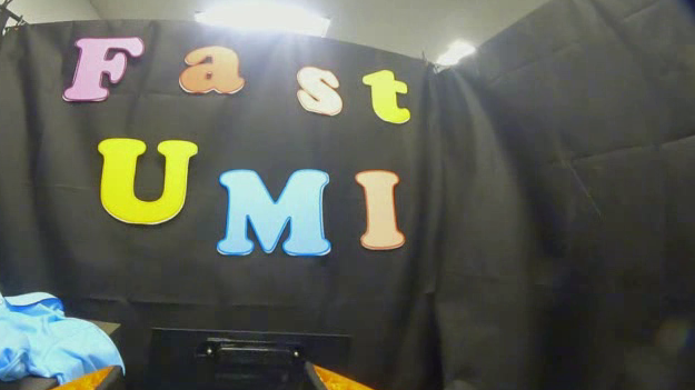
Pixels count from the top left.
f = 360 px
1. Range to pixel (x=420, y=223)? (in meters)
1.309 meters
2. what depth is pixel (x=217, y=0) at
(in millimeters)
2482 millimeters
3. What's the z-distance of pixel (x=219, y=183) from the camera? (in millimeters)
1103 millimeters
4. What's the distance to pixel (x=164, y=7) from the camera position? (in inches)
96.3 inches
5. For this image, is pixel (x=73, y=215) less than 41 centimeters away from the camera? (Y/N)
N
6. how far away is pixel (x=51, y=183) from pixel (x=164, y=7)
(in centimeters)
250.1 centimeters
